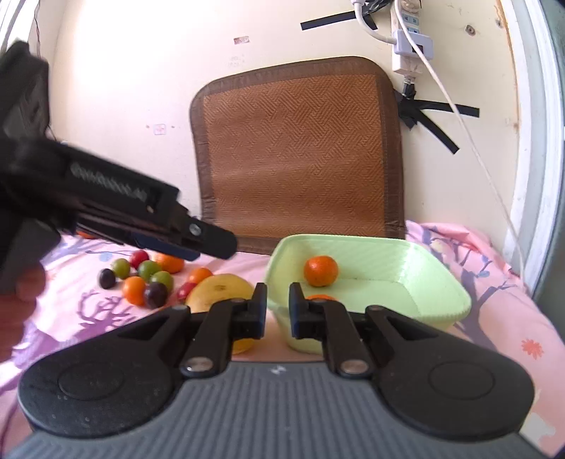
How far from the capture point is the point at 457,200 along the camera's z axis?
1.330 ft

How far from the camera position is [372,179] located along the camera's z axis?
41.6cm

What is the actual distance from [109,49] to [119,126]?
25.0 centimetres

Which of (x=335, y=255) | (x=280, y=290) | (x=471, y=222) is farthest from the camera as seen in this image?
(x=471, y=222)

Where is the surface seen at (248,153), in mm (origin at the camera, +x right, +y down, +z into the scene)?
(-51, -135, 476)

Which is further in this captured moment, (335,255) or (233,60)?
(233,60)

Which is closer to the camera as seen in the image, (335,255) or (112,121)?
(335,255)

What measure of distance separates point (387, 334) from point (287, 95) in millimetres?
438

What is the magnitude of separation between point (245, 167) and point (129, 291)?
0.32 meters

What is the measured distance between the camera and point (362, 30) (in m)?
0.36

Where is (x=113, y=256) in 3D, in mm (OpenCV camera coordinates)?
(-265, 50, 371)

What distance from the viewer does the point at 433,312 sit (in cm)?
21.2

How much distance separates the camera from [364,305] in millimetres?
262

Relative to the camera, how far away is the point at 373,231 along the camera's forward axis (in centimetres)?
43.5

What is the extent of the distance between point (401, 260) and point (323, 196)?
193 millimetres

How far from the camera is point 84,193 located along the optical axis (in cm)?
8.2

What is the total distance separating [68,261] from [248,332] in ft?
1.35

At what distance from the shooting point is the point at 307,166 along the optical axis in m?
0.45

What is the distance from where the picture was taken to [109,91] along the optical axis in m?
0.54

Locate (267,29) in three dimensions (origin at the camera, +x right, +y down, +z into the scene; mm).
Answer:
(-17, -380, 407)

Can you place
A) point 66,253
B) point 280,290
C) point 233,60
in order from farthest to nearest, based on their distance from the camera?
point 233,60
point 66,253
point 280,290

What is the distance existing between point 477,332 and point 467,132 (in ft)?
0.81

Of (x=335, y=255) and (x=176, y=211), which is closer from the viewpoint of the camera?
(x=176, y=211)
